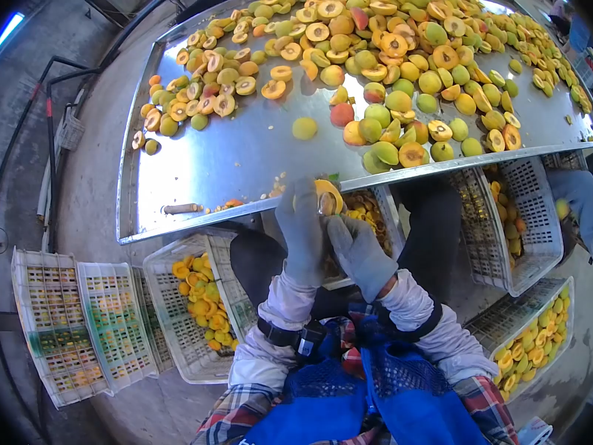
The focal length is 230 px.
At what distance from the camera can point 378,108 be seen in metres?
0.440

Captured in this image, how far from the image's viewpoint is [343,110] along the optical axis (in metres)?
0.471

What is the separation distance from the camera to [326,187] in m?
0.286

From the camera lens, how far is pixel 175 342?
0.688m

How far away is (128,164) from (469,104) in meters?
1.079

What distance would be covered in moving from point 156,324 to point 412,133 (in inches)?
44.48

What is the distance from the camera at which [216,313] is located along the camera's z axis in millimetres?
854

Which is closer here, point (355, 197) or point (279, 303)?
point (279, 303)

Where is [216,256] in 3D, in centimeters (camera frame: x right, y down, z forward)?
(-26.1, 11.2, 70.8)

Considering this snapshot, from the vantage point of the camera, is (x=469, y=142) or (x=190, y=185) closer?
(x=469, y=142)

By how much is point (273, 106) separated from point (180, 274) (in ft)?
2.497

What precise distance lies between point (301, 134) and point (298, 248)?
319mm

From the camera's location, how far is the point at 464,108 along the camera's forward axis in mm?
403

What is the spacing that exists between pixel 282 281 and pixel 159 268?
764mm

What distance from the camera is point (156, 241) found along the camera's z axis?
1.041m

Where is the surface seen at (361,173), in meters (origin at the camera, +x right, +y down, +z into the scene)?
(0.141, -0.106, 0.471)

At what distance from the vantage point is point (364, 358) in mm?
231

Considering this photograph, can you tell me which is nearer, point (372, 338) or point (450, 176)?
point (372, 338)

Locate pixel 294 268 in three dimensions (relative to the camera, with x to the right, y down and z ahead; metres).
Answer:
(-0.003, 0.061, 0.295)

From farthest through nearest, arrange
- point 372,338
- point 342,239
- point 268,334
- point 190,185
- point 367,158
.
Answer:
point 190,185, point 367,158, point 372,338, point 268,334, point 342,239

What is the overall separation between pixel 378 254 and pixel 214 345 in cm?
88.3

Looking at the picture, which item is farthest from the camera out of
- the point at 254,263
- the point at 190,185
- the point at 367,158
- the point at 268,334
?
the point at 190,185

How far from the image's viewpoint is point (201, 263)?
2.889ft
